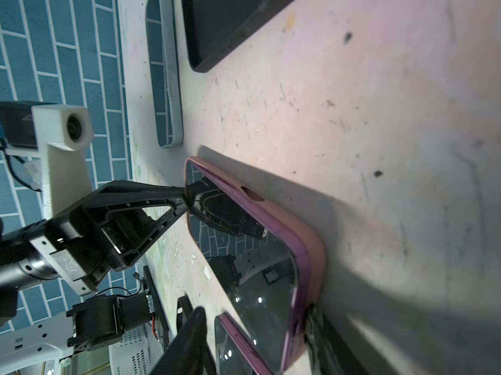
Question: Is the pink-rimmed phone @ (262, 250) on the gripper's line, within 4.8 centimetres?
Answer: Yep

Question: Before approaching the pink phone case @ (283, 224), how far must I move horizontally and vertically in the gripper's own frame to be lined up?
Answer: It's 15 millimetres to the right and 35 millimetres up in the gripper's frame.

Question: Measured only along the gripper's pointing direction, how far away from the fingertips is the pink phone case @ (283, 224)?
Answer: 17 millimetres along the approach axis.

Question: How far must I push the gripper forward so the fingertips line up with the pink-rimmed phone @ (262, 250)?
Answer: About 19 millimetres along the axis.

